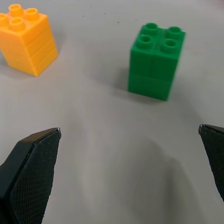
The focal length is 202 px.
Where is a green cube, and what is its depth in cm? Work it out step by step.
Pixel: (156, 61)
Opposite edges: (143, 95), (161, 28)
Apparent size = √((161 - 143)² + (95 - 28)²) = 69 px
Physical size ≈ 4.9 cm
Depth = focal length · physical size / apparent size = 202 · 4.9 / 69 = 14.3 cm
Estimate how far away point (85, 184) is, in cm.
11.5
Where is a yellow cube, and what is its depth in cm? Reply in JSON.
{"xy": [24, 44], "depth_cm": 15.1}
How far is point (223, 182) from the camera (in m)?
0.080
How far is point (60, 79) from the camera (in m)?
0.175
